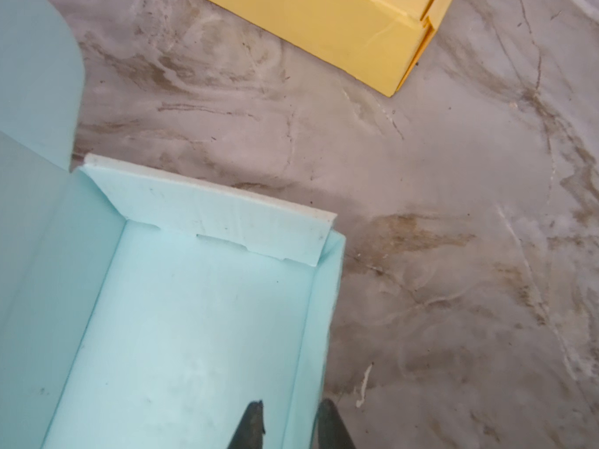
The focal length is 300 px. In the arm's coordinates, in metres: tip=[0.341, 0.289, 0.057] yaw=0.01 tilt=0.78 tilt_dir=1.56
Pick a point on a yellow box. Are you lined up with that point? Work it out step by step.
Yellow box: pixel (369, 29)
Spot straight below the gripper: (286, 397)
Offset right in the picture ≈ 0.042 m
Offset up in the picture ≈ 0.166 m
Picture right, in the arm's axes = (cos(yaw), sin(yaw)) = (cos(0.01), sin(0.01)) = (1.000, 0.010)
Picture up, in the arm's axes = (-sin(yaw), cos(yaw)) = (-0.010, 1.000)
Move = offset right · picture right + offset up · picture up = 0.042 · (1.000, 0.010) + 0.166 · (-0.010, 1.000) = (0.040, 0.166) m
New position = tip + move = (0.341, 0.289) + (0.040, 0.166) = (0.381, 0.455) m
Distance to move = √(0.040² + 0.166²) = 0.171 m
Lined up (within 0.02 m)? 0.171 ≥ 0.02, so no
